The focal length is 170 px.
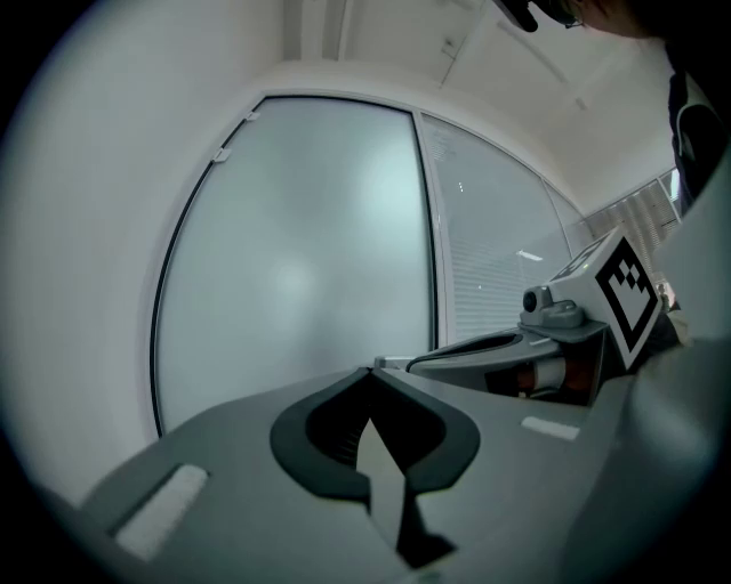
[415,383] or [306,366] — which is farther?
[306,366]

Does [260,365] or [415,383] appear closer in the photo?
[415,383]

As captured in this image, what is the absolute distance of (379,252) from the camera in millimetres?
459

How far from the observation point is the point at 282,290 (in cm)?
40.2

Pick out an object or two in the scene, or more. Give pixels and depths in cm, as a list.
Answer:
- door [297, 262]: 41.9 cm

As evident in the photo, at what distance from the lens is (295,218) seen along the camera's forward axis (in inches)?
17.23

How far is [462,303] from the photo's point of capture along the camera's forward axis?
1.543ft

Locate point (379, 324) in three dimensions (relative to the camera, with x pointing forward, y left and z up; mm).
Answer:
(428, -36, -87)

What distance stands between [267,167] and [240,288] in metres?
0.412

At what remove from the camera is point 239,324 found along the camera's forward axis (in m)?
0.370

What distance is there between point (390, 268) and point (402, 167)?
1.303ft

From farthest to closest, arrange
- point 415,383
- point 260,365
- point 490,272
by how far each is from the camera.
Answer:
point 490,272 > point 260,365 > point 415,383

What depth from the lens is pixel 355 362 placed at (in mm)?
403

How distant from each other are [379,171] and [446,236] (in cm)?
30.9

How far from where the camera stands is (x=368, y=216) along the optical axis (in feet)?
1.549

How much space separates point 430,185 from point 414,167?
0.103 meters

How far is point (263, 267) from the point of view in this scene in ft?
1.321

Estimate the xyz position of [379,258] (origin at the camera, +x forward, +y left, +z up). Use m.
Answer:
(0.457, -0.038, 0.086)
